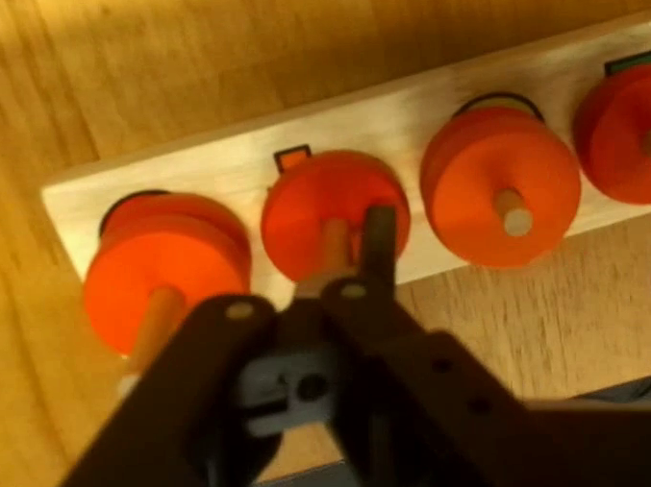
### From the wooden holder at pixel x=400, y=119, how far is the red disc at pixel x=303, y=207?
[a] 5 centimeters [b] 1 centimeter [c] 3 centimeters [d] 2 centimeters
c

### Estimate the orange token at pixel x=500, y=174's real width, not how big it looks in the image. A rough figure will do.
4 centimeters.

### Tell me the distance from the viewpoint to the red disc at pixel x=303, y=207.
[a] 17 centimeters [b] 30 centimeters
a

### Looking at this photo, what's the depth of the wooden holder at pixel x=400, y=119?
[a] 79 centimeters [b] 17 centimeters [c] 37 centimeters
b

